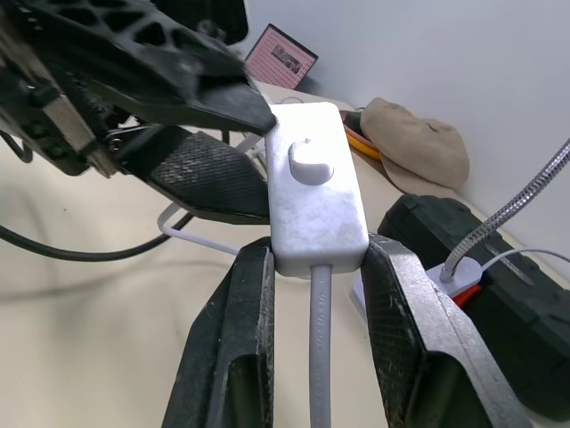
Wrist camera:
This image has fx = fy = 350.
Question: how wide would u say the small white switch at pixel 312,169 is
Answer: 1.1 centimeters

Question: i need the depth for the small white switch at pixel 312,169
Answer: 9.5 centimeters

